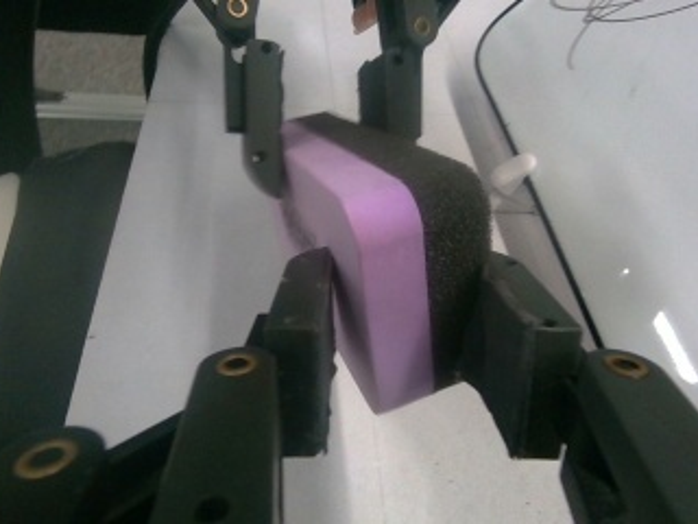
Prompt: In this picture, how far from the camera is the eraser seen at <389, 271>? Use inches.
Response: 3 in, roughly.

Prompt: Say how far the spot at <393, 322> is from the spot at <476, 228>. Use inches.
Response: They're about 1 in apart.

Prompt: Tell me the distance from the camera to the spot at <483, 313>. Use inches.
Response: Maybe 3 in.

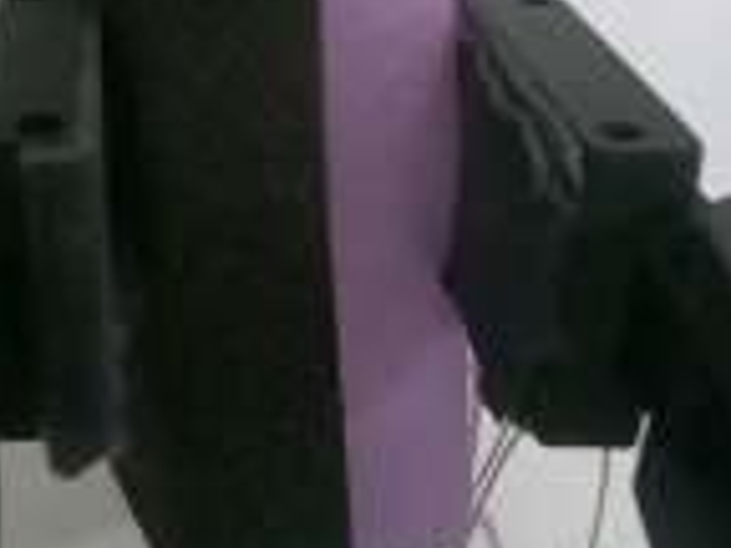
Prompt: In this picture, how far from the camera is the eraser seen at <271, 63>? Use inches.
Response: 4 in, roughly.

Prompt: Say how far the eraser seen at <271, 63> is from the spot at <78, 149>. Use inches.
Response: They're about 1 in apart.

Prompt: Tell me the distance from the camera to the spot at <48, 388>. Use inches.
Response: Maybe 3 in.

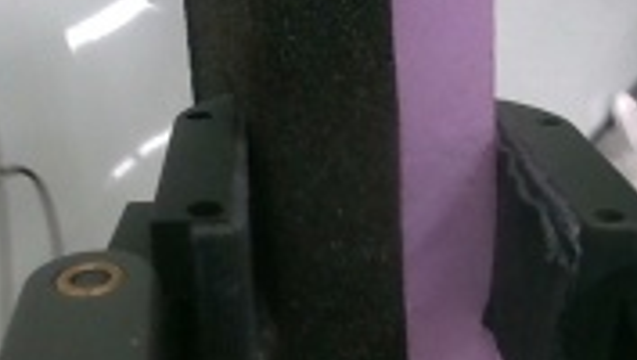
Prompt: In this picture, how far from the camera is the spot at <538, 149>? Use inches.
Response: 4 in, roughly.

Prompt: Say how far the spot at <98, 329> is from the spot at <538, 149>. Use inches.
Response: They're about 2 in apart.

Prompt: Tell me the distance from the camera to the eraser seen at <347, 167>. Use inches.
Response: Maybe 4 in.

